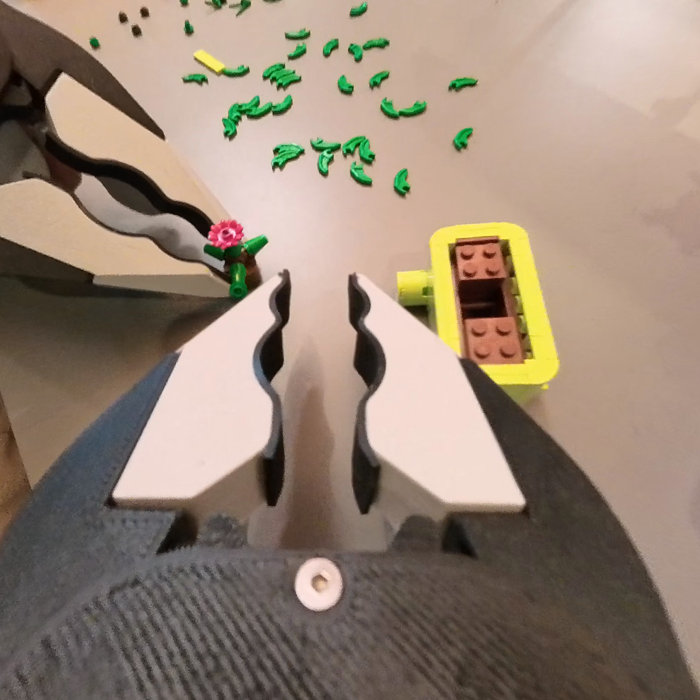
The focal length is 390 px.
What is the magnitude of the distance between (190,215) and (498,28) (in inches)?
10.74

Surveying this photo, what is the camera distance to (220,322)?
10.2cm

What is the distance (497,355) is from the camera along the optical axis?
0.440 ft

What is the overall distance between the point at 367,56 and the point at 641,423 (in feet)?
0.912

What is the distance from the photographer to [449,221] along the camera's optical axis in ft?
0.681

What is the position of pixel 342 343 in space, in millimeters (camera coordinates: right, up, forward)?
(-4, 5, 182)

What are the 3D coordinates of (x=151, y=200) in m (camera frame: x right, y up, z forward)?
(-0.089, 0.068, 0.163)

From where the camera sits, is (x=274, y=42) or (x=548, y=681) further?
(x=274, y=42)

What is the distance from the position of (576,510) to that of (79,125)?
19.0cm

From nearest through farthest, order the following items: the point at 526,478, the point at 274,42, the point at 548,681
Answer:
the point at 548,681
the point at 526,478
the point at 274,42

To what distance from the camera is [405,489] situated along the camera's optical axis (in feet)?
0.234

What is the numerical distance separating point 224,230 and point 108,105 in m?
0.065

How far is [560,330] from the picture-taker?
0.183 metres

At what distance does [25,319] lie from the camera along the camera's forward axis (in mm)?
187

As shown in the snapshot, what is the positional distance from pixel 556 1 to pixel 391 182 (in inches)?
8.86

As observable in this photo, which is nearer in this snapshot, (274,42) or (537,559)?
(537,559)

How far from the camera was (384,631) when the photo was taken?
1.96 inches

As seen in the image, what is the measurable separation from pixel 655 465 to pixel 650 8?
12.93 inches

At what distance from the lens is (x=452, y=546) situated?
6.9cm

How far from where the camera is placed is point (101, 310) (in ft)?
0.618

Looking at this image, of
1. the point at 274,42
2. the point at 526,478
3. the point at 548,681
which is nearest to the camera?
the point at 548,681

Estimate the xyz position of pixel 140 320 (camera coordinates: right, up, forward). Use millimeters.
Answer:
(-104, 16, 186)
